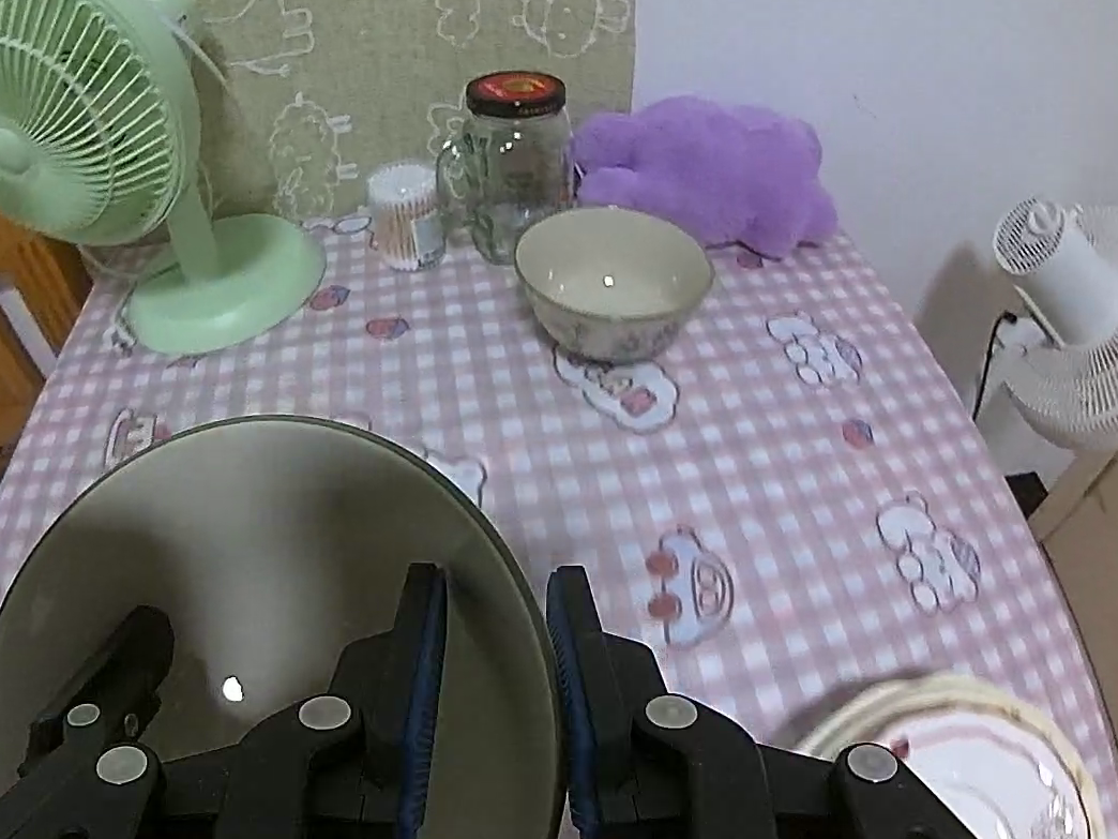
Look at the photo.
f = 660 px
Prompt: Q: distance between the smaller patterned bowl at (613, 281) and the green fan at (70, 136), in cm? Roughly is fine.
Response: ~36 centimetres.

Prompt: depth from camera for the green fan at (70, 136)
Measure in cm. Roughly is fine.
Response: ~28 centimetres.

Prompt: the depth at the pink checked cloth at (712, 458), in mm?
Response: ~380 millimetres.

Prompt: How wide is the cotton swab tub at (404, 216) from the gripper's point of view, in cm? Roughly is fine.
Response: ~5 centimetres.

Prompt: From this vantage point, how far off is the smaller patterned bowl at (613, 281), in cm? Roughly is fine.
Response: ~45 centimetres.

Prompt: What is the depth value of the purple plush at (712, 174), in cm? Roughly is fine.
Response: ~47 centimetres.

